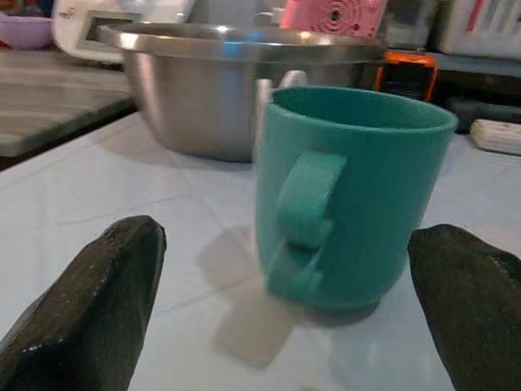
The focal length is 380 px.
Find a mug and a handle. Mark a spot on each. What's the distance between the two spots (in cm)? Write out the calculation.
Mug: pixel (349, 159), depth ≈ 13.3 cm
Handle: pixel (306, 225), depth ≈ 12.5 cm
Offset in the image plane ≈ 2.8 cm
Depth offset = 13.3 - 12.5 = 0.8 cm
Distance = √(offset in the image plane² + depth offset²) = √(2.8² + 0.8²) = 2.9 cm
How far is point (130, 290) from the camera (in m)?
0.076
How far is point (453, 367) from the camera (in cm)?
8.1
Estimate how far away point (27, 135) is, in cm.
38.3
